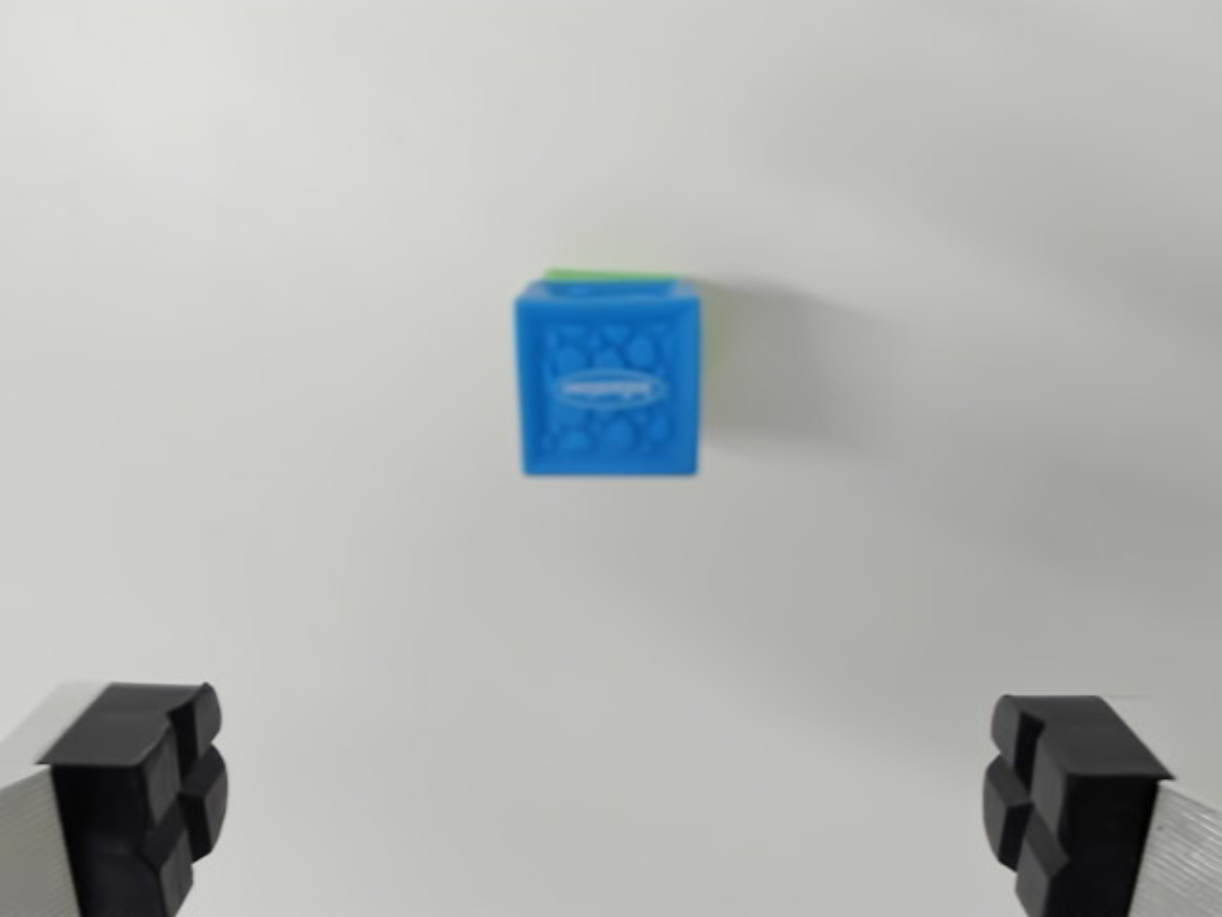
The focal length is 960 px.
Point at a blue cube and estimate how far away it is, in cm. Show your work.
Pixel: (608, 348)
Opposite edges: (520, 377), (697, 377)
Apparent size = 697 - 520 = 177 px
Physical size ≈ 5.2 cm
Distance from the camera = focal length × physical size / apparent size = 960 × 5.2 / 177 = 28.2 cm
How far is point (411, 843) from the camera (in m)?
0.444
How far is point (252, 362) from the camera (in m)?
0.383
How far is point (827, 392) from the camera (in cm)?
38.6
